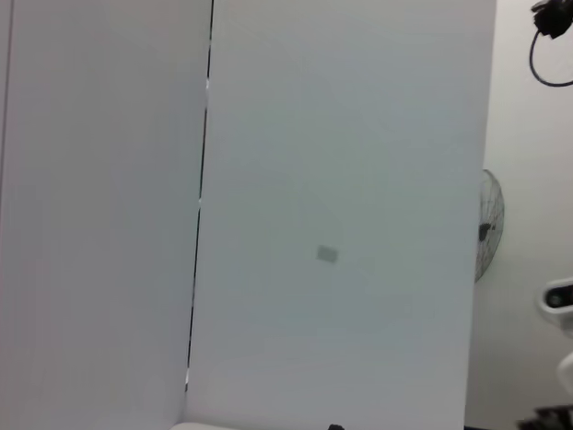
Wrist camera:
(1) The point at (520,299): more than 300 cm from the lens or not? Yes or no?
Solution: No
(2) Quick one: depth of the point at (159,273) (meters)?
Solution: The camera is 0.741 m from the point at (159,273).
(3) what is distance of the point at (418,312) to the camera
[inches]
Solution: About 30.7 in.
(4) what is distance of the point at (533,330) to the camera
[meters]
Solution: 2.274 m from the camera.
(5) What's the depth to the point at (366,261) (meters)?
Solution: The depth is 0.793 m.
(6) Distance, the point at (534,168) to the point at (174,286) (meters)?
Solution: 1.817 m
